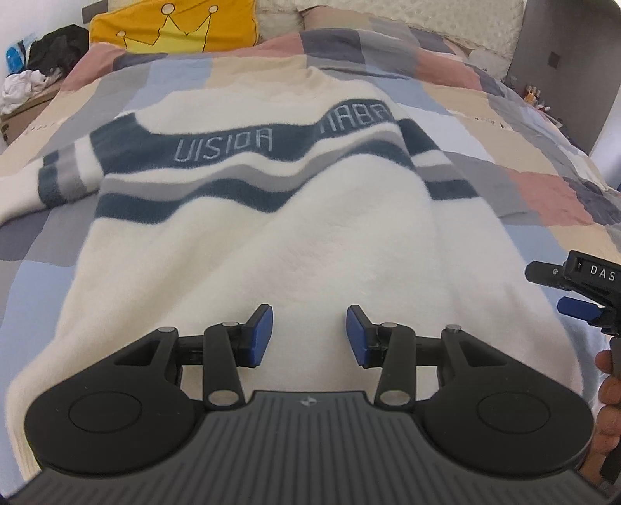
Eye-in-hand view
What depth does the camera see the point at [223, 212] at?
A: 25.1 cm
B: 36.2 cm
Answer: A
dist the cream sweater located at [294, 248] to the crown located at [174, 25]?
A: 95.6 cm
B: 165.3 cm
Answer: A
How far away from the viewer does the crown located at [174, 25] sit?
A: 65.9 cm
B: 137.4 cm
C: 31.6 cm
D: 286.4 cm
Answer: A
